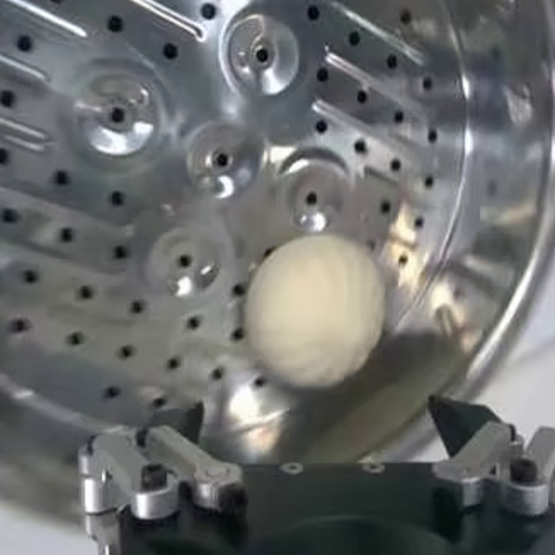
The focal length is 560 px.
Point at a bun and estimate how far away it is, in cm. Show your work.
Location: (315, 308)
Endpoints: (314, 234), (314, 387)
Apparent span = 387 - 234 = 153 px
True span ≈ 7.5 cm
Depth = focal length · true span / apparent span = 560 · 7.5 / 153 = 27.5 cm
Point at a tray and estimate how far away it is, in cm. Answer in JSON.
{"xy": [68, 198], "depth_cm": 24.6}
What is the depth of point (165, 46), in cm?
24.2
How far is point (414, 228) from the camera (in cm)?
30.8
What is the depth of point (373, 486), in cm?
15.0
